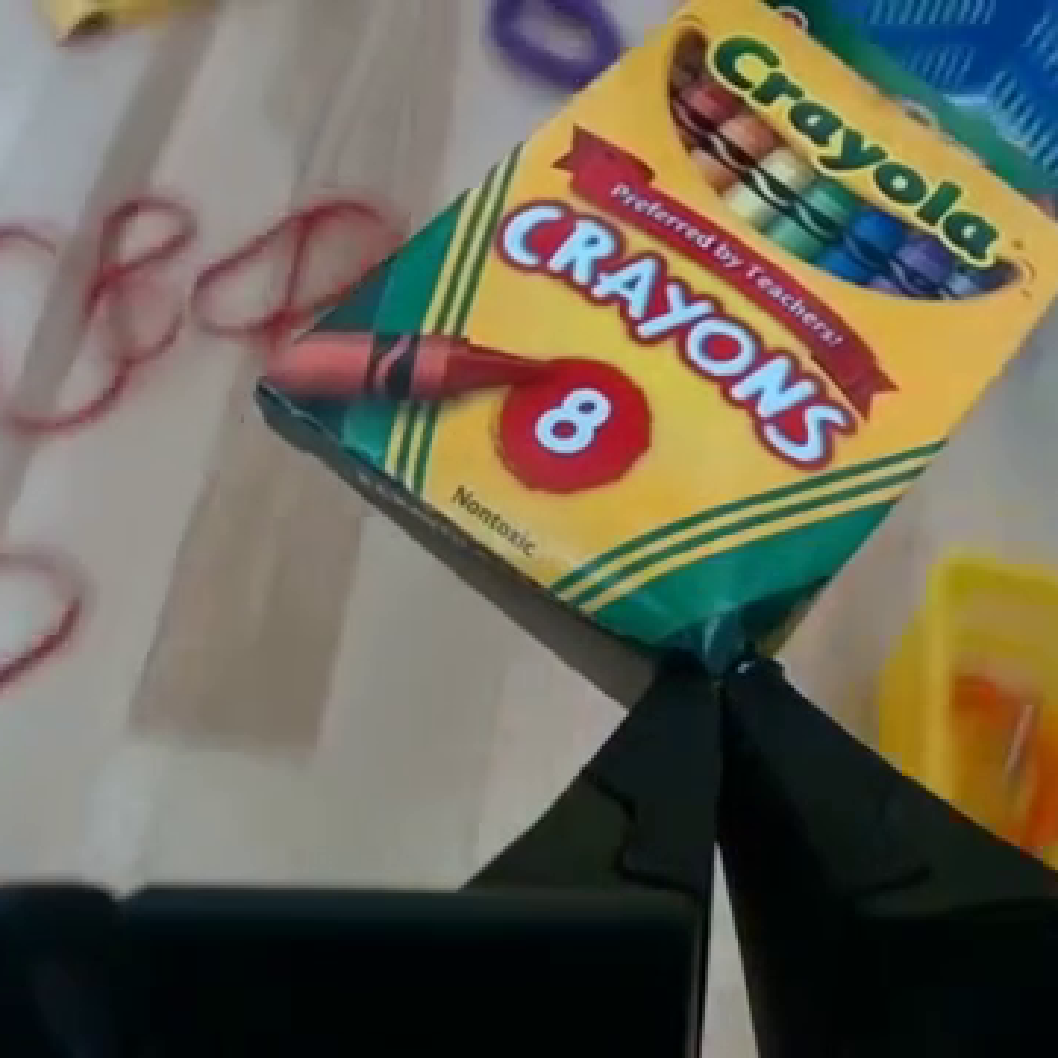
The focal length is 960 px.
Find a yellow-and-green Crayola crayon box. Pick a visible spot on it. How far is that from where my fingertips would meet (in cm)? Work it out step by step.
Where the fingertips would meet: at (713, 696), depth ≈ 10.9 cm
Yellow-and-green Crayola crayon box: at (759, 265), depth ≈ 11.5 cm
Ahead = object depth - fingertip depth = 11.5 - 10.9 = 0.6 cm
Right of the fingertips ≈ 0.6 cm
Down from the fingertips ≈ -5.1 cm
Distance = sqrt(ahead^2 + right^2 + down^2) = sqrt(0.6^2 + 0.6^2 + (-5.1)^2) = 5.2 cm
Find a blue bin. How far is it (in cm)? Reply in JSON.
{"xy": [1035, 57], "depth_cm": 36.5}
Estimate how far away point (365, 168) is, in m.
0.32
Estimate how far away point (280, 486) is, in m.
0.27
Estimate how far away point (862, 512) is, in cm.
10.6
